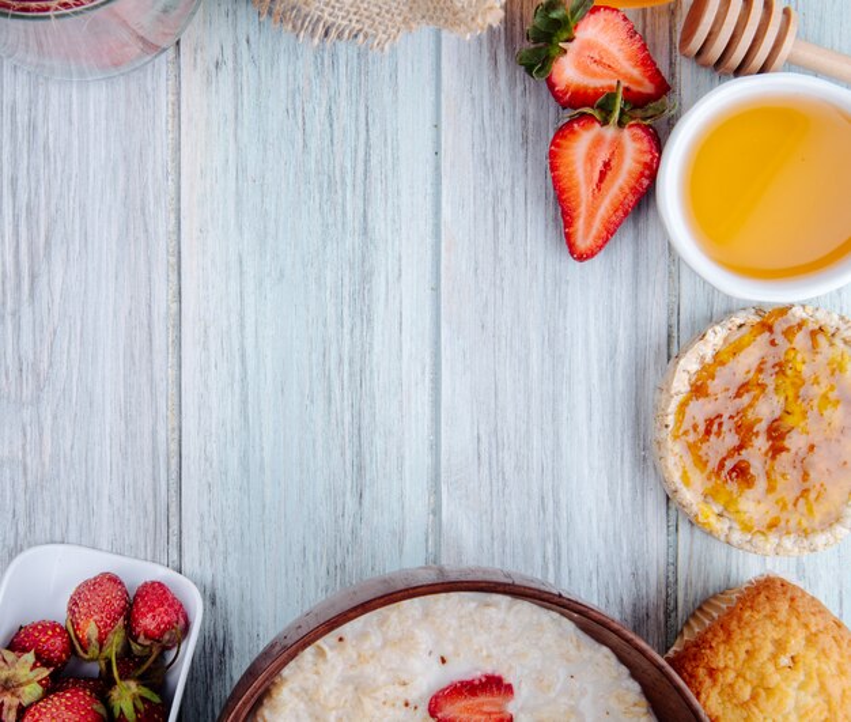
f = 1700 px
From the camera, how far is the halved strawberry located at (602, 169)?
53.0 centimeters.
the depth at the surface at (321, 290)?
53.7 centimeters.
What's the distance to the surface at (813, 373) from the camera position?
54.0 centimeters.
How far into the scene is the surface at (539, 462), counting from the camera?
54.4 centimeters.
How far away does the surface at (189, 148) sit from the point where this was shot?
53.4 centimeters.
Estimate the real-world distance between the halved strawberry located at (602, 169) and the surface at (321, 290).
9.6 centimeters.
